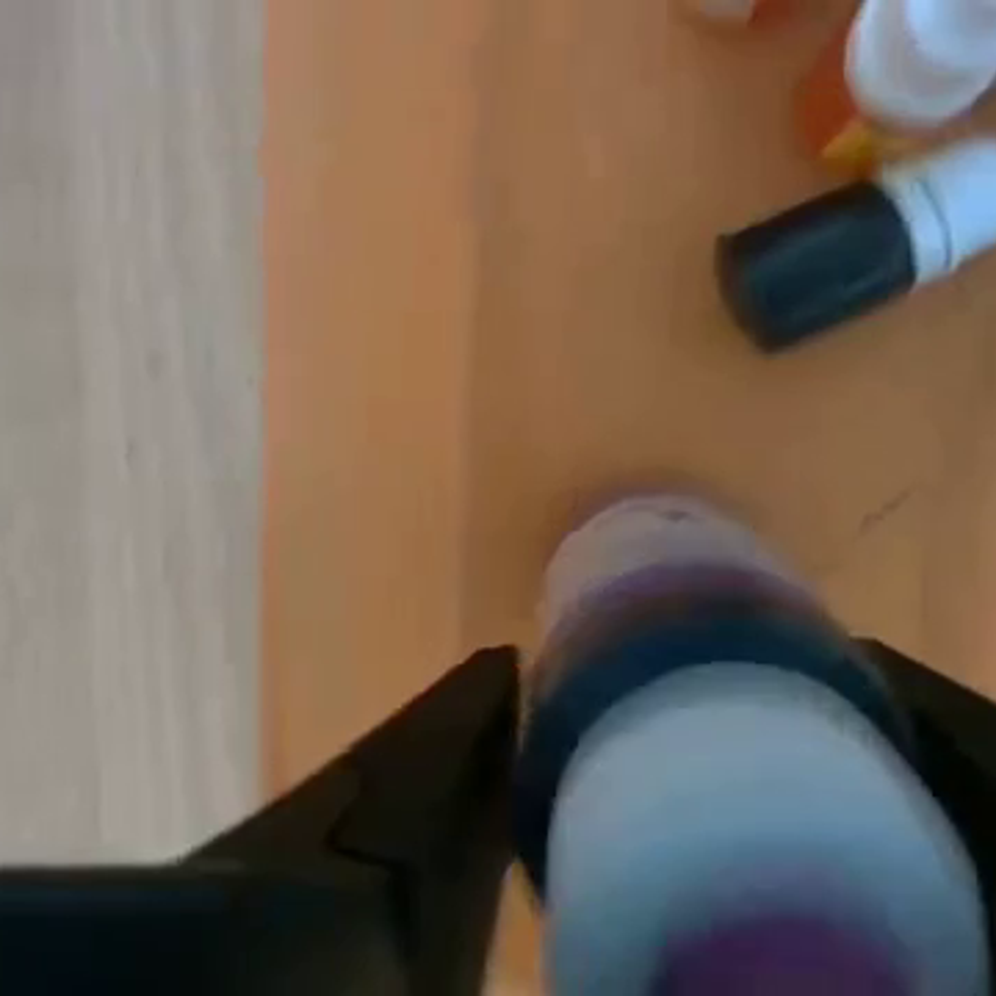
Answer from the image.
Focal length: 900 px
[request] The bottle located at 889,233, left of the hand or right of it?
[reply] Right.
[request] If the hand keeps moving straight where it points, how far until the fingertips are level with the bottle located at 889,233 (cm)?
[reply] 3.2 centimeters.
